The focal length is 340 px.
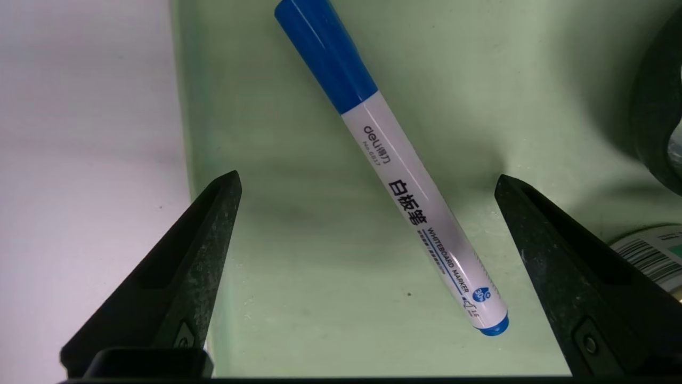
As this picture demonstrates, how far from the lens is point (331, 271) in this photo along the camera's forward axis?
151 mm

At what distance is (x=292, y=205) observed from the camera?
0.14 metres

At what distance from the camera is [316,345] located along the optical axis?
0.17m

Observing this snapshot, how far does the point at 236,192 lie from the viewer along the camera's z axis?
0.12 m

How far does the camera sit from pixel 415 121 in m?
0.13

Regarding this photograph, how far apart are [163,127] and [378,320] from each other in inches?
4.89

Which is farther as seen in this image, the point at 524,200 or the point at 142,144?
the point at 142,144

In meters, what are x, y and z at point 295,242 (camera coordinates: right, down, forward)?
(-0.019, 0.021, 0.148)

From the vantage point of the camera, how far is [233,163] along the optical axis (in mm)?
138

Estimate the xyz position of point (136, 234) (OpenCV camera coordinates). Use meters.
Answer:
(-0.093, 0.018, 0.155)

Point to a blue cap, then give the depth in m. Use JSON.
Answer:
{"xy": [328, 57], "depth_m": 0.107}

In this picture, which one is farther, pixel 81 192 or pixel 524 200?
pixel 81 192

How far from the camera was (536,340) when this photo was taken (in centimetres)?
15.5

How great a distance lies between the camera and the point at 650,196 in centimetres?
12.8

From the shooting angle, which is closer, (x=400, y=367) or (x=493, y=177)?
(x=493, y=177)

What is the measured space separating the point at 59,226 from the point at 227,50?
11.7cm

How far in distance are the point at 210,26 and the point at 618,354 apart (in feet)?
0.48

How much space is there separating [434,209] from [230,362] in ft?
0.43
